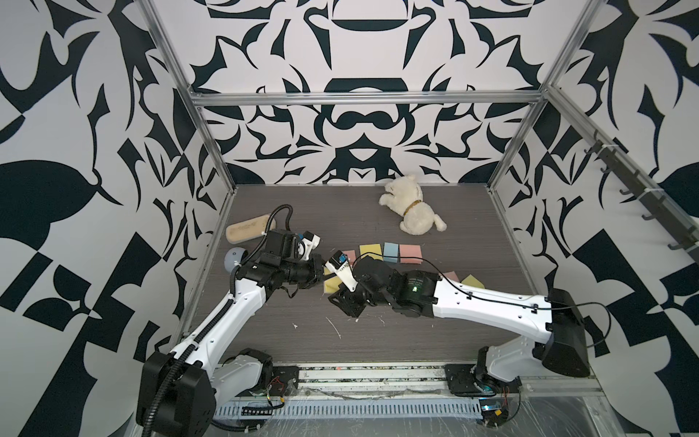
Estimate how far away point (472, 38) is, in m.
0.814
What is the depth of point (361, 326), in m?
0.849
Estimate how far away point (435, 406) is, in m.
0.718
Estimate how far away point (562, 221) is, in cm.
87.1
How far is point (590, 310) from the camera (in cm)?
76.0
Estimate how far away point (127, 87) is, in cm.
69.8
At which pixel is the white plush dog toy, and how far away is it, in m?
(404, 196), 1.054 m
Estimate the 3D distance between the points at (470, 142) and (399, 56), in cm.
45.9
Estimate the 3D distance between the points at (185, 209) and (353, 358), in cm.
72.9
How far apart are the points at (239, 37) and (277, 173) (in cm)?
52.6
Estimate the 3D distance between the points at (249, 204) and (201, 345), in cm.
83.2
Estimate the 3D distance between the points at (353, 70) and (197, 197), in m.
0.711
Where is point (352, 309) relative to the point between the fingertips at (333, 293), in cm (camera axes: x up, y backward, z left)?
-0.8, 9.6, -5.0
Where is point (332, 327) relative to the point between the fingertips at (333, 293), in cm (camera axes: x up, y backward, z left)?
-14.3, -13.0, 1.0
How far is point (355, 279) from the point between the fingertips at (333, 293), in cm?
20.2
